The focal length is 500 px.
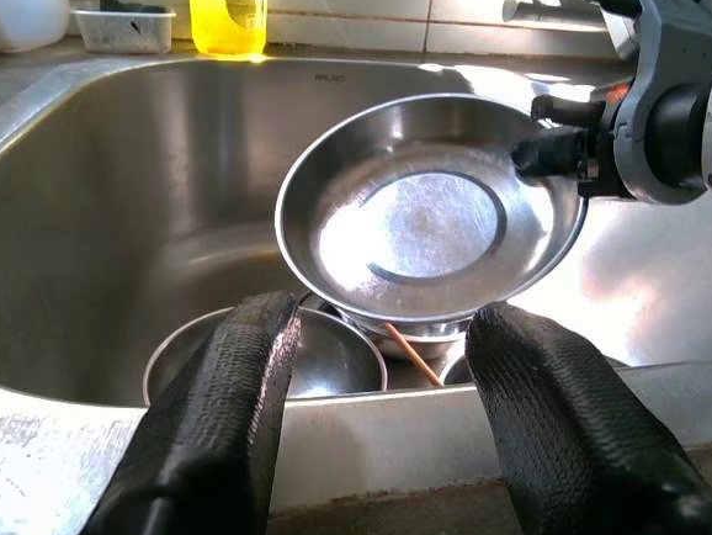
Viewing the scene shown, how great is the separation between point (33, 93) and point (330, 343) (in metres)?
0.251

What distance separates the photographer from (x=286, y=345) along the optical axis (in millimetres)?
95

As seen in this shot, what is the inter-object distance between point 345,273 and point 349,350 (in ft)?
0.205

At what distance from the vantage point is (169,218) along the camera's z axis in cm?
45.9

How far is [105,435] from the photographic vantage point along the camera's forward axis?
0.101 metres

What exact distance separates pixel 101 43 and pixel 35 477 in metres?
0.448

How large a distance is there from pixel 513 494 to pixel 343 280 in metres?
0.199

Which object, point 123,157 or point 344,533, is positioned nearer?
point 344,533

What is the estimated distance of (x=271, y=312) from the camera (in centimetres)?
9.2

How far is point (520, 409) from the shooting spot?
0.261ft

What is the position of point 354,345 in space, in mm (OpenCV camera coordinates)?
(-1, 51, 327)

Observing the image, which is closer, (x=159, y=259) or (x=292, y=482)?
(x=292, y=482)

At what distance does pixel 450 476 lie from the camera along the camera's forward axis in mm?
98

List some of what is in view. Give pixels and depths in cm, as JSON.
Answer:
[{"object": "bowl", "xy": [428, 221], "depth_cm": 30.6}]

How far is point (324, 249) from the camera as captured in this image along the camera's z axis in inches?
12.15

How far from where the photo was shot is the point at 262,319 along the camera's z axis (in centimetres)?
8.8

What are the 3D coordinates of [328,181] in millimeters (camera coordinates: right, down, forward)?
(-18, -56, 325)

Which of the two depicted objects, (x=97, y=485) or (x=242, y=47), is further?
(x=242, y=47)
